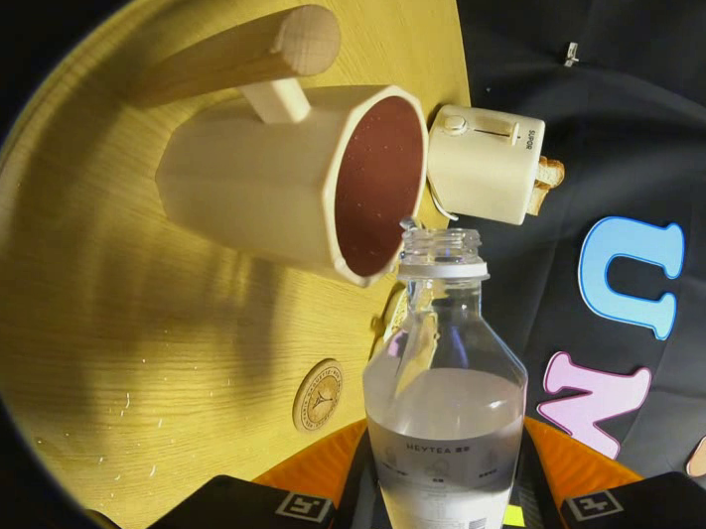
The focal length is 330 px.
dist the cup near (285, 183) to point (386, 416) ... 8.7 cm
farther item, the round coaster near (318, 395) vs the bottle near (445, 401) ... The round coaster
camera range to the cup near (285, 183) ... 8.2 cm
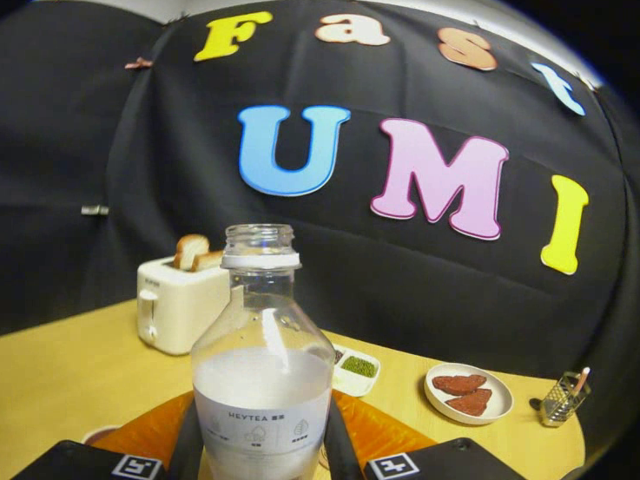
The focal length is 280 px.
dist the toaster near (179, 304) to the plate near (469, 393) ... 54.6 cm
farther item, point (410, 463) vs the toaster near (179, 304) ... The toaster near (179, 304)
camera range to the bottle near (262, 386) ... 8.5 cm
